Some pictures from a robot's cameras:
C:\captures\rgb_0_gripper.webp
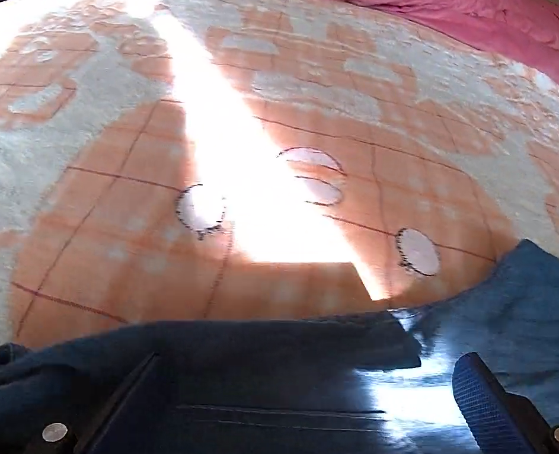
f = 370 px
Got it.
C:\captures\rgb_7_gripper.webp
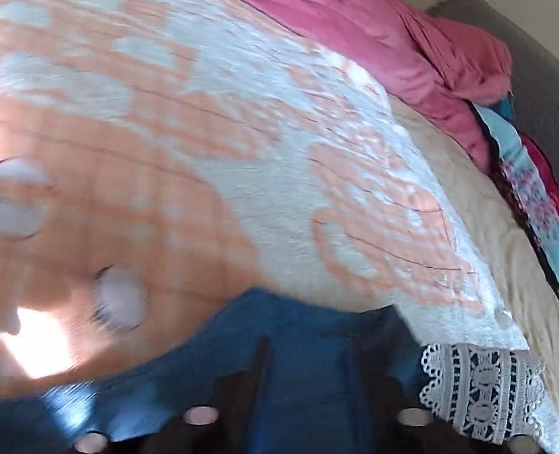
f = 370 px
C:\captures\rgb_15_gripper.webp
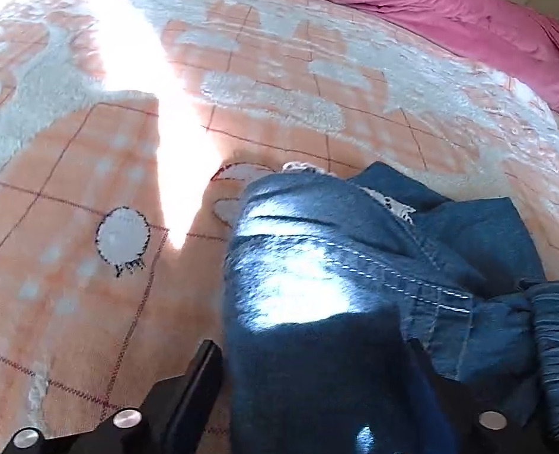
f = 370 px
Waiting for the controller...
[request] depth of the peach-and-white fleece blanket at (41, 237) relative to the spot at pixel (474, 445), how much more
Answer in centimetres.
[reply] 7.9 cm
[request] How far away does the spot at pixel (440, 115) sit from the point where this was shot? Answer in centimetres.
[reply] 32.1 cm
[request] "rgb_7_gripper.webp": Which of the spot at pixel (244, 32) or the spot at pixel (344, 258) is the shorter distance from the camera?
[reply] the spot at pixel (344, 258)
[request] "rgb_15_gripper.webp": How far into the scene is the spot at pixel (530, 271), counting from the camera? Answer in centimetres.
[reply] 16.9 cm
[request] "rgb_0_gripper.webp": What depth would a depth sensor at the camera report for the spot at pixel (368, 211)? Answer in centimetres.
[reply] 19.9 cm
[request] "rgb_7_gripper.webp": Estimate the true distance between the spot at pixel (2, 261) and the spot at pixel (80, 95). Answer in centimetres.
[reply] 13.3 cm
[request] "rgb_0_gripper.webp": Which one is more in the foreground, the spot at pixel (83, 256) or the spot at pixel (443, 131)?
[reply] the spot at pixel (83, 256)
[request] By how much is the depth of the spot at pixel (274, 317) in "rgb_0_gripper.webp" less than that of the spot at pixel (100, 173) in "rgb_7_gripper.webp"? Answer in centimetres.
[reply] 4.0 cm
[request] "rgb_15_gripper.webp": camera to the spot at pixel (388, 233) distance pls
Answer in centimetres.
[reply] 12.8 cm
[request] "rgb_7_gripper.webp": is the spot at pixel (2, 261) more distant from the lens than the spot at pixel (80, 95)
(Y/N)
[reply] N
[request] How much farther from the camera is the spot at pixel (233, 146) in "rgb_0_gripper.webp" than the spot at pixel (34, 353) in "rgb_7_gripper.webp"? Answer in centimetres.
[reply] 10.4 cm
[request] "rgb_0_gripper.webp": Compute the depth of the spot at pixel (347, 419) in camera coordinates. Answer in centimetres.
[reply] 10.9 cm
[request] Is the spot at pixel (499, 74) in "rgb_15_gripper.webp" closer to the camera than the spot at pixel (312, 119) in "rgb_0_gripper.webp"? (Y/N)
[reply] N
